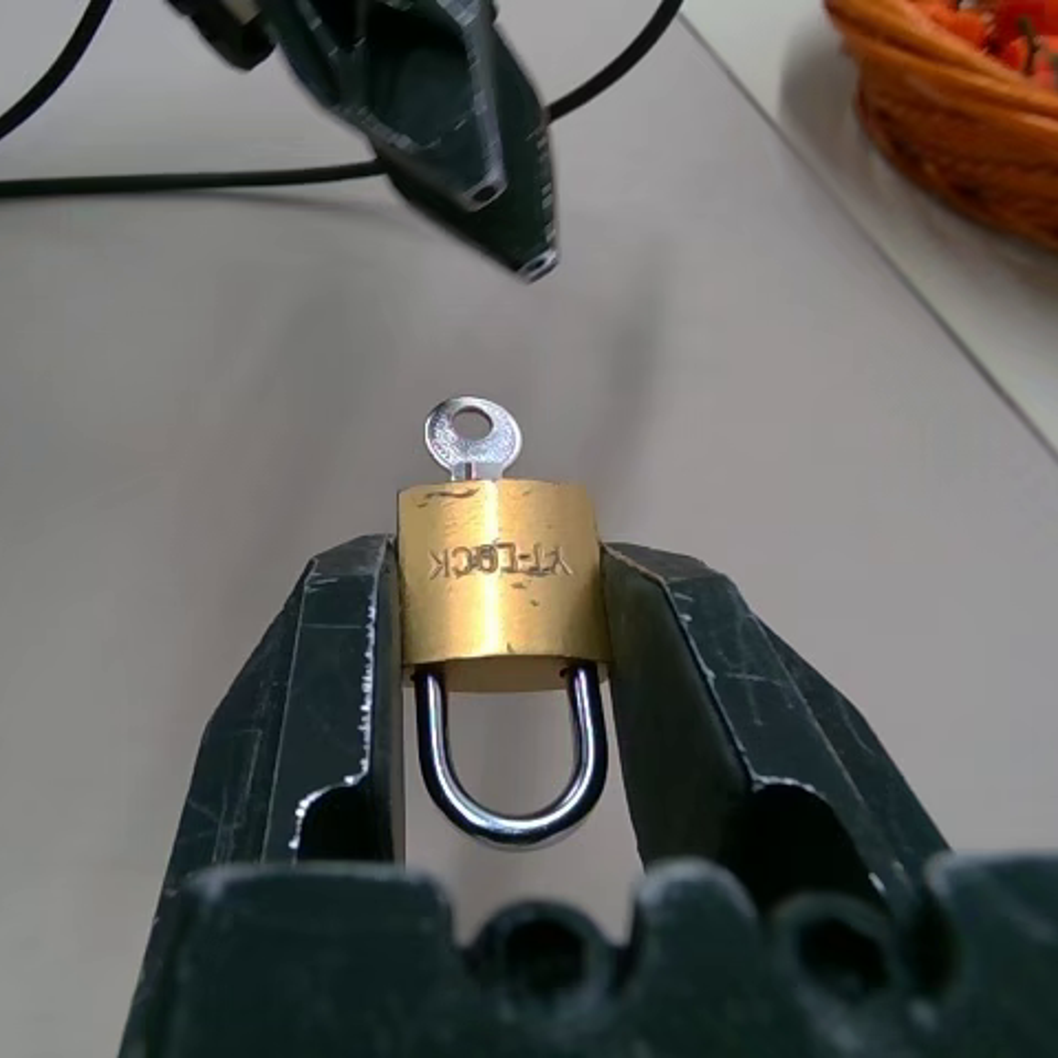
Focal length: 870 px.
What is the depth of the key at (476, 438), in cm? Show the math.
Actual span ≈ 1.3 cm
Endpoints: (424, 438), (521, 438)
Span in the image = 521 - 424 = 97 px
Distance = focal length * actual span / span in the image = 870 * 1.3 / 97 = 11.7 cm
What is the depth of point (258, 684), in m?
0.07
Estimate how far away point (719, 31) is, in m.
0.42
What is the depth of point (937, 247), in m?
0.34
